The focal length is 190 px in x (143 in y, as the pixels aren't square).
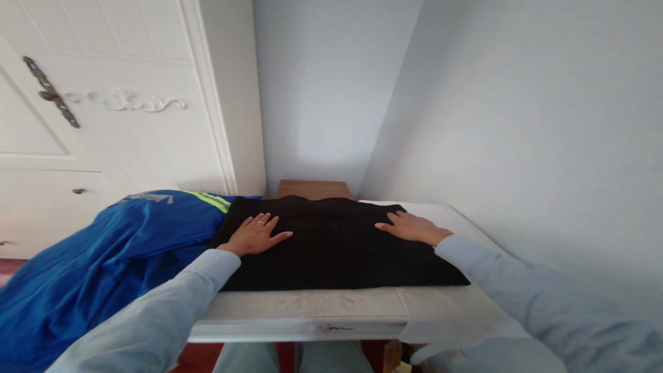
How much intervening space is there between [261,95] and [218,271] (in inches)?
47.10

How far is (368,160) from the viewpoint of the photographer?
1.448m

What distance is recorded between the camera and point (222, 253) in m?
0.316

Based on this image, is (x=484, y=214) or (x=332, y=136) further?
(x=332, y=136)

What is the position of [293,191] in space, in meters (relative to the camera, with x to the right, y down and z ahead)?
(-0.224, 0.042, 1.105)

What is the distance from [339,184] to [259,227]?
0.935 metres

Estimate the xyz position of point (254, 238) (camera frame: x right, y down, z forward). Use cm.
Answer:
(-16.7, 15.0, 39.9)

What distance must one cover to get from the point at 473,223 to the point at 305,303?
22.18 inches

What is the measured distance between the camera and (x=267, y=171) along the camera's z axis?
135.6 cm

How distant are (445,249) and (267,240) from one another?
343 millimetres

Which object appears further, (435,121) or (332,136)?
(332,136)

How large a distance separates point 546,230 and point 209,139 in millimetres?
1027

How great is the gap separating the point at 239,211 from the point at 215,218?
2.76 inches

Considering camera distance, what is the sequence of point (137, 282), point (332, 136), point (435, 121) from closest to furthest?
point (137, 282)
point (435, 121)
point (332, 136)

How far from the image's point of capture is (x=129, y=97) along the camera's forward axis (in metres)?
0.507

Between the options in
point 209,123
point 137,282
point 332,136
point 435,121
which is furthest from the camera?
point 332,136

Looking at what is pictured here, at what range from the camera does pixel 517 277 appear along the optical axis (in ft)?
0.896

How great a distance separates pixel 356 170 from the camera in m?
1.471

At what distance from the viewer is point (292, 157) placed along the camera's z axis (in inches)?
52.05

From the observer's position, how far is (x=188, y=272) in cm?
27.1

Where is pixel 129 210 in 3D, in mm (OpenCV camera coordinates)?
(-445, 71, 383)

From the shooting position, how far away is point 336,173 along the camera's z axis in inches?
57.03

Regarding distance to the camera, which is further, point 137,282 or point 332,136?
point 332,136
